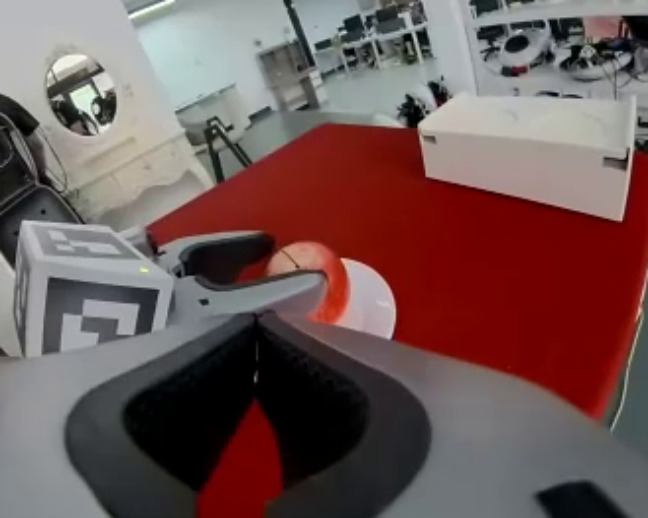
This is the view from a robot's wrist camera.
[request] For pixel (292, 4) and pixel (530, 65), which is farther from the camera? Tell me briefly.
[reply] It would be pixel (292, 4).
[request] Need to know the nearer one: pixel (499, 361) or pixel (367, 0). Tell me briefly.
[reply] It looks like pixel (499, 361) is nearer.
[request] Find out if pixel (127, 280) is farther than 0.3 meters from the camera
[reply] Nope
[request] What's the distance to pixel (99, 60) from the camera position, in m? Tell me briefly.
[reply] Somewhere near 1.26 meters.
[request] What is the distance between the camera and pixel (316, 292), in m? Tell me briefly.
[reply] Maybe 0.21 meters.
